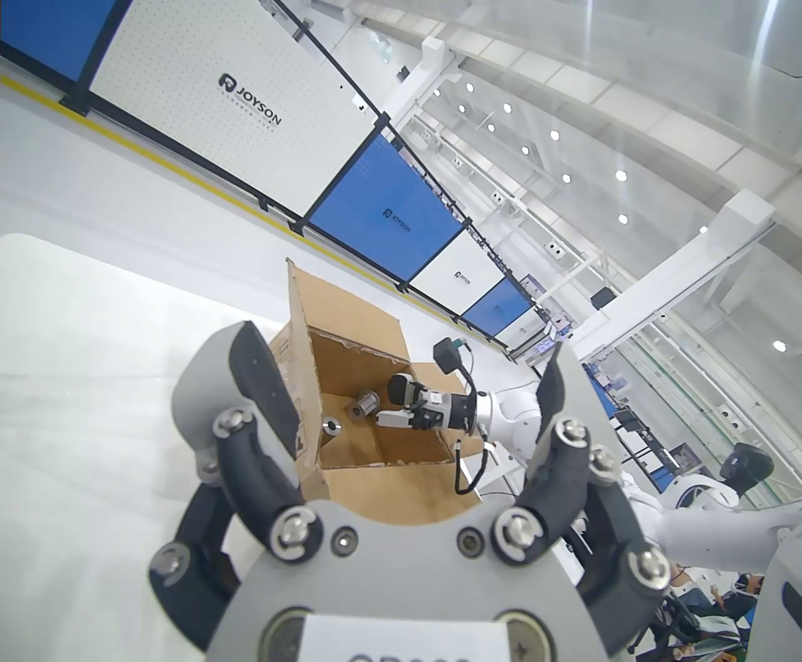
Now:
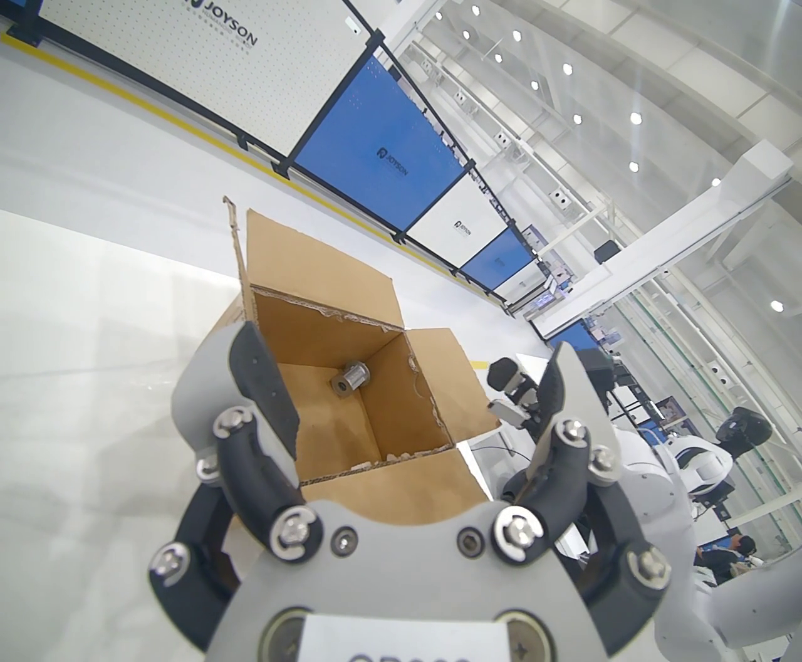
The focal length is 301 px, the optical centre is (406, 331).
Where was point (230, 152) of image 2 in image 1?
[251, 212]
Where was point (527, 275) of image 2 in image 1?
[527, 321]
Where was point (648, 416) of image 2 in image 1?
[661, 464]
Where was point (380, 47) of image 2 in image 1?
[385, 126]
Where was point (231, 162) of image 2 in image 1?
[253, 221]
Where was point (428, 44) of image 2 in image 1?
[428, 117]
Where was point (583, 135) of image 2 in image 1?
[572, 192]
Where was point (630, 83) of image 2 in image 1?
[613, 145]
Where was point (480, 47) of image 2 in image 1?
[474, 119]
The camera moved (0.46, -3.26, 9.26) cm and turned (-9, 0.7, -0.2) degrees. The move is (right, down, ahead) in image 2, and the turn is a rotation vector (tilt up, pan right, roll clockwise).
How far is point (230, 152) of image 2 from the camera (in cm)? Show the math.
In image 1: (251, 212)
Lens distortion: too large to triangulate
Depth by eye ≈ 190.7 cm
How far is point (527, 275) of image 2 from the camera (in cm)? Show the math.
In image 1: (527, 321)
Lens distortion: small
With the camera's turn undone = (527, 321) rotated by (9, -0.7, 0.2) degrees = (525, 274)
Disparity in x = 525 - 527 = -2 px, too small to triangulate
Depth by eye ≈ 503.8 cm
